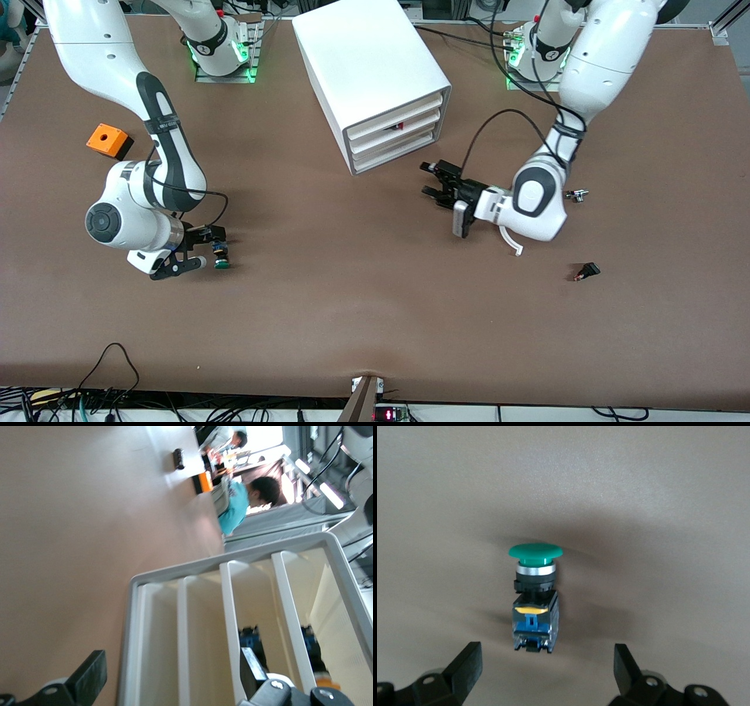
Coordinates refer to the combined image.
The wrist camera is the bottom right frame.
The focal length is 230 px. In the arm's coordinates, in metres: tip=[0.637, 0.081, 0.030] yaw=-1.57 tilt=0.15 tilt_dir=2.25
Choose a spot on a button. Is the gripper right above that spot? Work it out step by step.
Button: at (535, 601)
Spot straight below the gripper: (550, 645)
Error right in the image ≈ -0.010 m
Error up in the image ≈ 0.035 m
Image right, in the arm's axes = (cos(yaw), sin(yaw)) = (cos(-1.57), sin(-1.57)) = (0.001, -1.000)
Image up, in the arm's axes = (-sin(yaw), cos(yaw)) = (1.000, 0.001)
Move = error right × image right + error up × image up = -0.010 × (0.001, -1.000) + 0.035 × (1.000, 0.001) = (0.035, 0.010) m
New position = tip + move = (0.637, 0.081) + (0.035, 0.010) = (0.672, 0.091) m
Length of the move = √(0.035² + 0.010²) = 0.036 m
Lined up (within 0.02 m)? 0.036 ≥ 0.02, so no
